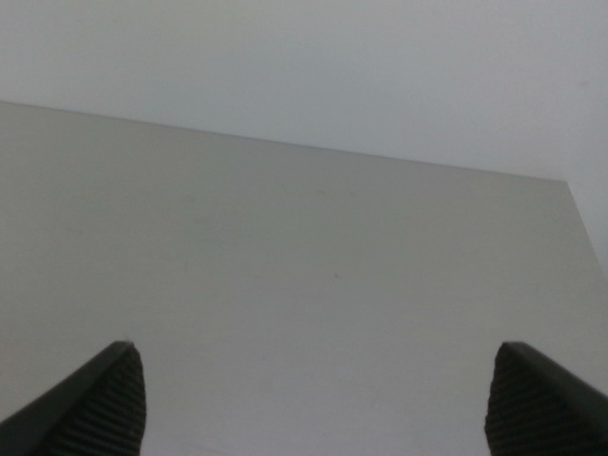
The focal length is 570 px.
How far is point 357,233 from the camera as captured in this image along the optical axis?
53.3 centimetres

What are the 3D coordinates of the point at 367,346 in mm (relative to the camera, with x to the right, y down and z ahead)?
(47, 87, 420)

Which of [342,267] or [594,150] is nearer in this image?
[342,267]

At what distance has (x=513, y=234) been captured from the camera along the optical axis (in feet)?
1.824

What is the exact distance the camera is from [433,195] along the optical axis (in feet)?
1.969

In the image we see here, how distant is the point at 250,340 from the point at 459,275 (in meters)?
0.196

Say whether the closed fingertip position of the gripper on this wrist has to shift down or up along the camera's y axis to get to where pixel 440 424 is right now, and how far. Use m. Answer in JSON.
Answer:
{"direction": "down", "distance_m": 0.093}

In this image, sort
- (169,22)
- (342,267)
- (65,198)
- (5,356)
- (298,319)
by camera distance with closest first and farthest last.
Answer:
(5,356), (298,319), (342,267), (65,198), (169,22)

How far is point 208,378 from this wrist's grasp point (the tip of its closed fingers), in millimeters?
281

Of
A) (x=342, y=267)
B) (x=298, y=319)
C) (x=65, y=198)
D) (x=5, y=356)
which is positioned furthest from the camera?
(x=65, y=198)

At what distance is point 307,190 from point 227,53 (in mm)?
169

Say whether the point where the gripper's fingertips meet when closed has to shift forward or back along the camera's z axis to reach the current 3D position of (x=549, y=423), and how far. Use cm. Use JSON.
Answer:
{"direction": "back", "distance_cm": 2.2}

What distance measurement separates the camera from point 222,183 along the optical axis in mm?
583

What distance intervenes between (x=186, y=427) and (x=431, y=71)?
0.420m

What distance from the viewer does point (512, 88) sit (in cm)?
58.9

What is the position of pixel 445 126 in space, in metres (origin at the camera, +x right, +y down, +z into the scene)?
(0.151, -0.109, 0.623)

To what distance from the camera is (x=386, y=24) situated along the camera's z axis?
565 millimetres

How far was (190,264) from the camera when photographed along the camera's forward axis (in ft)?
1.563

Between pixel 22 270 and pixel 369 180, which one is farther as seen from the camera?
pixel 369 180

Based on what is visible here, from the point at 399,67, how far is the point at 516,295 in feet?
0.840

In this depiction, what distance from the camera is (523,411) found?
0.346 ft

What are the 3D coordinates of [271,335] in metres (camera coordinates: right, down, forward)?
(-0.024, 0.079, 0.421)

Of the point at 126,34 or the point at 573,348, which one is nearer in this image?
the point at 573,348

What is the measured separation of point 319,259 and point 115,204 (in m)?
0.201

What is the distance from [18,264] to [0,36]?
31.3 cm

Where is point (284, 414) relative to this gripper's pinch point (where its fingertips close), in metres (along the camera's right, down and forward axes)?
(-0.015, 0.087, 0.246)

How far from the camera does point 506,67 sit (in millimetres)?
578
